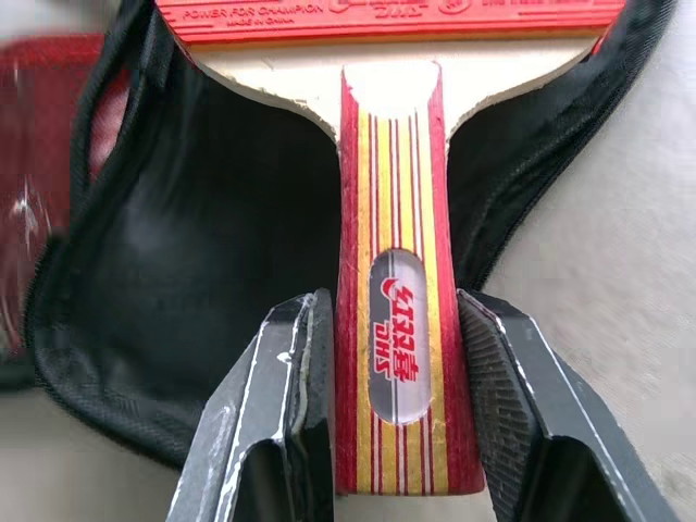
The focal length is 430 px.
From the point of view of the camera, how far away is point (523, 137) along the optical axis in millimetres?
130

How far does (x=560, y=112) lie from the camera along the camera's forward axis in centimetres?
13.1

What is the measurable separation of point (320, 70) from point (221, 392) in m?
0.085

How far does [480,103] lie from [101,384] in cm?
13.2

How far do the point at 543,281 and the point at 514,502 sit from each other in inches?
2.81

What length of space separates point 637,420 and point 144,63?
0.194m

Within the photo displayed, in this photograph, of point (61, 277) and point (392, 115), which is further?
point (61, 277)

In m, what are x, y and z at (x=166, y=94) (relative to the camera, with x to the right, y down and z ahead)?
(-0.065, -0.062, 0.158)

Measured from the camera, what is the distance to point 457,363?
0.087m

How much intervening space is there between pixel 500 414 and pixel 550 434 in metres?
0.013

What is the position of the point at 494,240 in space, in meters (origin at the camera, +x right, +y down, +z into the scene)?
(0.045, -0.006, 0.126)

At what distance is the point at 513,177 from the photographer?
0.417 ft

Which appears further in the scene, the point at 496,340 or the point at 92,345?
the point at 92,345

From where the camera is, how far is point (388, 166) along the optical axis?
96 mm

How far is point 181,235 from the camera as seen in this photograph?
145mm

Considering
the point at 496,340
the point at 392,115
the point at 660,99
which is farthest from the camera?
the point at 660,99

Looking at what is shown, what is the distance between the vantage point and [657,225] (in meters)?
0.119

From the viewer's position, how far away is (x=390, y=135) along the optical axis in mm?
98

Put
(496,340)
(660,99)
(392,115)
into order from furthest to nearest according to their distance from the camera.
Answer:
(660,99) > (392,115) > (496,340)

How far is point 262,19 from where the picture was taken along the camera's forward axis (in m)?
0.115

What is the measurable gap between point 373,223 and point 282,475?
0.053 meters

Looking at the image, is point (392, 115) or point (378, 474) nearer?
point (378, 474)

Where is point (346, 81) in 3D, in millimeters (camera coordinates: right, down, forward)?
(1, -45, 106)
